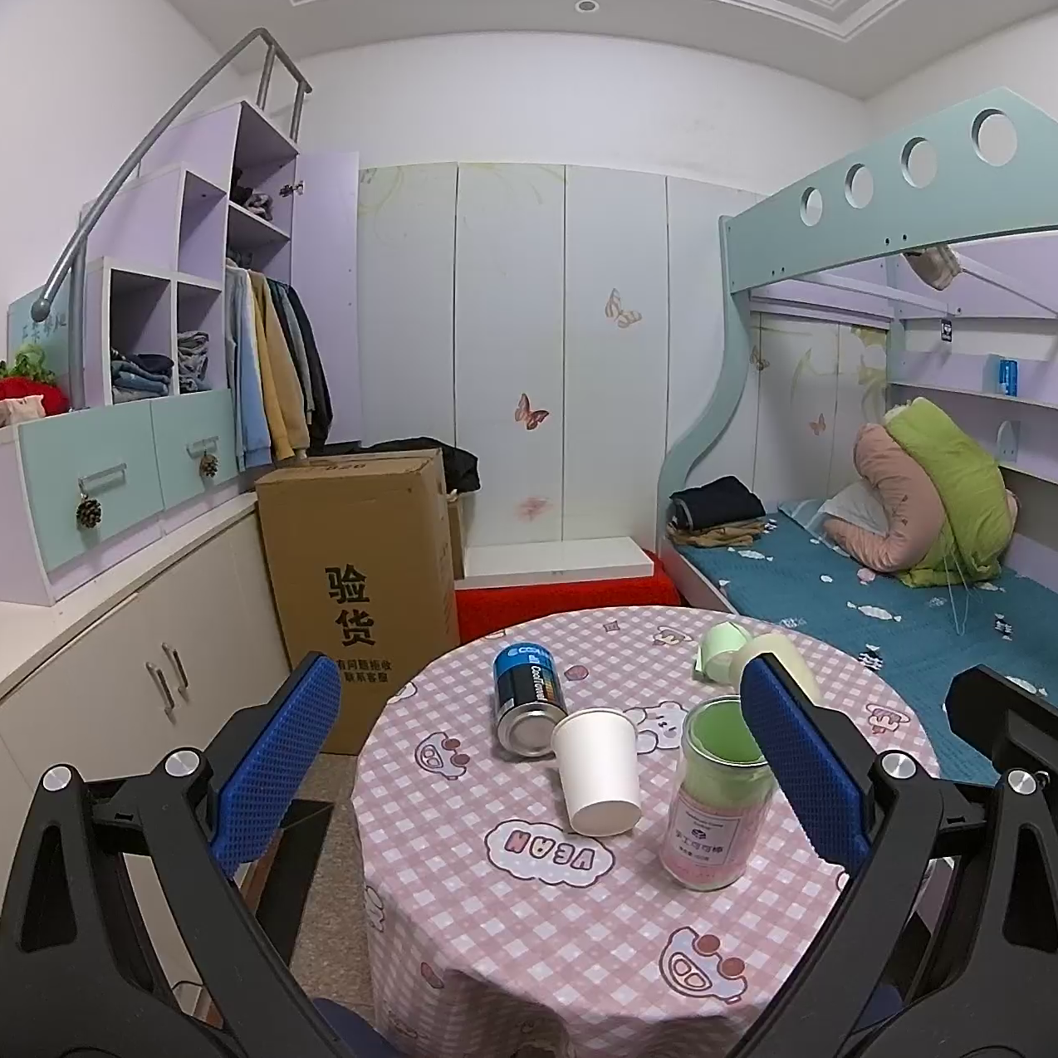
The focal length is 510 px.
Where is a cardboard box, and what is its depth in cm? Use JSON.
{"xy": [366, 594], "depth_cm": 118.3}
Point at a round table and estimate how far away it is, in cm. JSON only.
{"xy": [541, 918], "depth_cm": 25.9}
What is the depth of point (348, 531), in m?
1.133
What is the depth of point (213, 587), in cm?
90.3
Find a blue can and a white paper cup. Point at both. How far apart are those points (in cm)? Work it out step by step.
Blue can: pixel (528, 693), depth ≈ 42.5 cm
White paper cup: pixel (596, 770), depth ≈ 33.9 cm
Offset across the image ≈ 6.0 cm
Depth offset = 42.5 - 33.9 = 8.6 cm
Distance = √(offset across the image² + depth offset²) = √(6.0² + 8.6²) = 10.5 cm
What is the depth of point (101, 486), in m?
0.657
